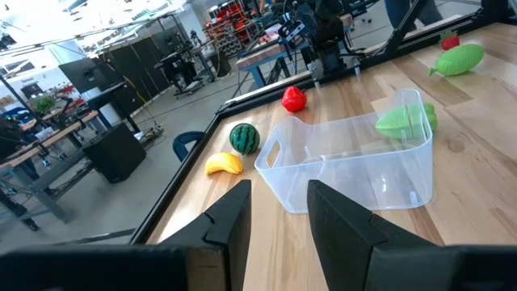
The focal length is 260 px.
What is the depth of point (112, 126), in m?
3.31
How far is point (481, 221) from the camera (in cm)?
23.9
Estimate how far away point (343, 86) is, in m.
0.64
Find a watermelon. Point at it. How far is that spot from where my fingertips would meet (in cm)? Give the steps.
Where the fingertips would meet: at (284, 193), depth ≈ 11.0 cm
Watermelon: at (245, 137), depth ≈ 52.0 cm
Ahead = object depth − fingertip depth = 52.0 − 11.0 = 41.0 cm
Right of the fingertips ≈ -4.0 cm
Down from the fingertips ≈ -4.0 cm
Total distance = √(ahead² + right² + down²) = √(41.0² + (-4.0)² + (-4.0)²) = 41.4 cm
